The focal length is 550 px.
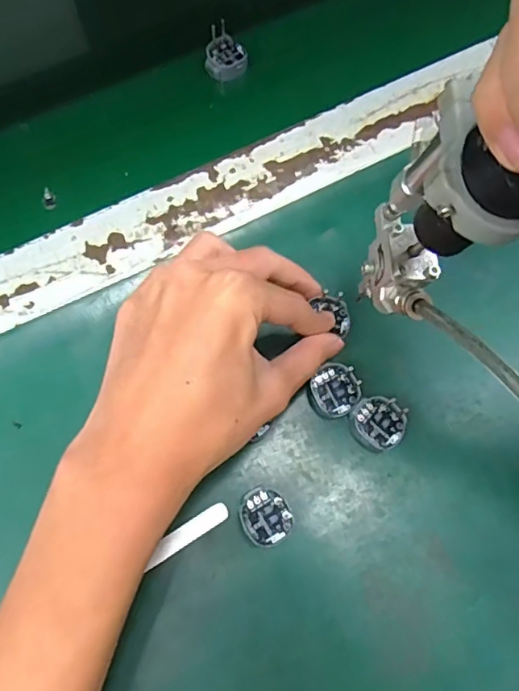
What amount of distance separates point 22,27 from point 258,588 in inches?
45.84

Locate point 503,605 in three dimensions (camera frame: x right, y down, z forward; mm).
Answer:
(121, 129, 275)

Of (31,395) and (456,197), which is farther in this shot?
(31,395)

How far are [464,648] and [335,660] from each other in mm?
64

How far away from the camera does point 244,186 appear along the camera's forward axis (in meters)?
0.34

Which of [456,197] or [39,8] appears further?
[39,8]

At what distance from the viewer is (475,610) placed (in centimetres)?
27.3

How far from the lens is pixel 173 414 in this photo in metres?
0.22

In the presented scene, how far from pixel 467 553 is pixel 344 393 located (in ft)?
0.33

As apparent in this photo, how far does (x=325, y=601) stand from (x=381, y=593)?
0.03m

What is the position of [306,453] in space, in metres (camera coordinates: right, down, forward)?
(0.025, 0.057, 0.296)

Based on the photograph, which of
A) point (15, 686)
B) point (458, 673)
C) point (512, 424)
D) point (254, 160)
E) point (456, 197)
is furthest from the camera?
point (254, 160)

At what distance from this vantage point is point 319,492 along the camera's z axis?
29.1 centimetres

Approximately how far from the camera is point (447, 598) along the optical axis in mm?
274

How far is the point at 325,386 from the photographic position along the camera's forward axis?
30.1 cm

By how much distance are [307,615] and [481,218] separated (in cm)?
20.6

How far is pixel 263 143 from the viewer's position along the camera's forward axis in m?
0.35

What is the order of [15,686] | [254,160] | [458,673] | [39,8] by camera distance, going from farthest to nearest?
[39,8] → [254,160] → [458,673] → [15,686]

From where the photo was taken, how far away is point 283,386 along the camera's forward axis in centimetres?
25.7

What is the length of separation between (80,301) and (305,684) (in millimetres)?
229

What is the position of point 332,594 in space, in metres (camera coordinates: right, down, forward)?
(0.036, 0.124, 0.275)

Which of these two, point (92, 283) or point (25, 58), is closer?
point (92, 283)

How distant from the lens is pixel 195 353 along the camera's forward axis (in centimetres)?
22.5
